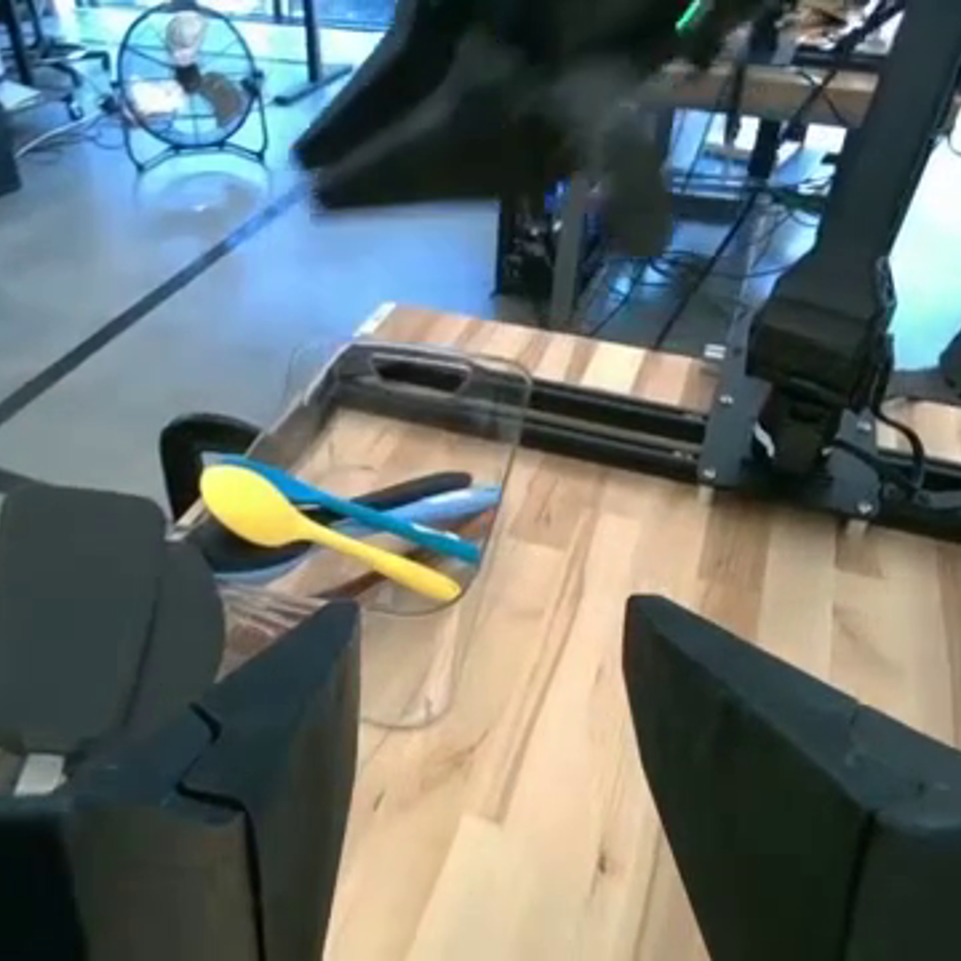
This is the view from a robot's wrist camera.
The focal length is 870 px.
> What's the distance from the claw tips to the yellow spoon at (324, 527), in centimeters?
Close to 38.8cm.
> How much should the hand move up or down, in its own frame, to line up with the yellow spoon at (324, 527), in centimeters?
Move 13.3cm down.
